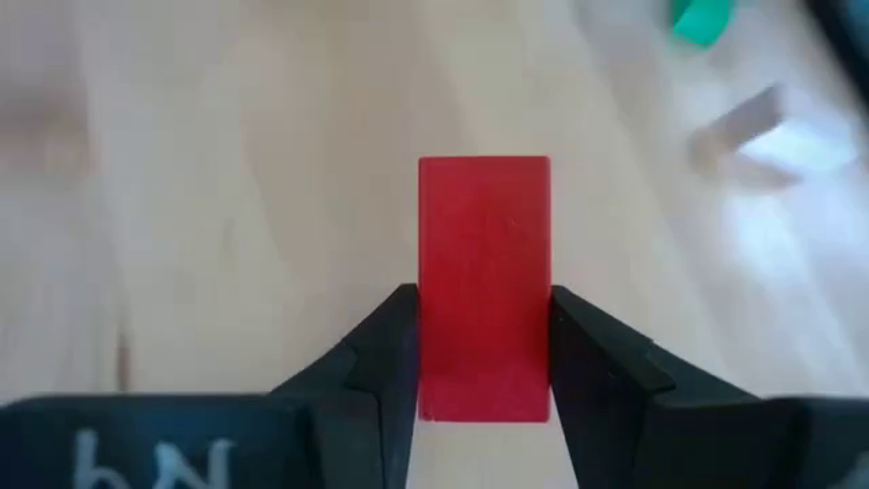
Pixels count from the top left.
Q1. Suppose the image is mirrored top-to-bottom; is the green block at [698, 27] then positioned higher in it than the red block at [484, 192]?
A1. No

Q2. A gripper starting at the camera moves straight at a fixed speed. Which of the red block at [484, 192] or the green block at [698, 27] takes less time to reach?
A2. The red block

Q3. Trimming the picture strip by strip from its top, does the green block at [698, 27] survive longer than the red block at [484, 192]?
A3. No

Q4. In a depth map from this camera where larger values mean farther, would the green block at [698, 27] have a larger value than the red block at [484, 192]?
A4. Yes

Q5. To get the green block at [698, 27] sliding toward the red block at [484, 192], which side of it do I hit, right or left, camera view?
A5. Right

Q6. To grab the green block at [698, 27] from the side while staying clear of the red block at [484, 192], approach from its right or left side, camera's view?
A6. Right

